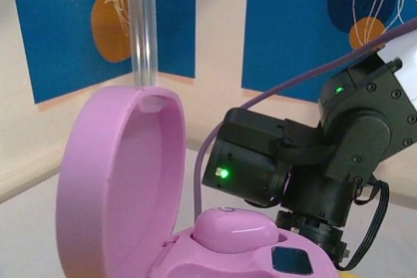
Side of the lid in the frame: left.
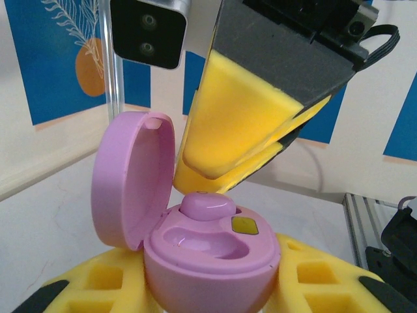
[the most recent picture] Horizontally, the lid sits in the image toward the left.
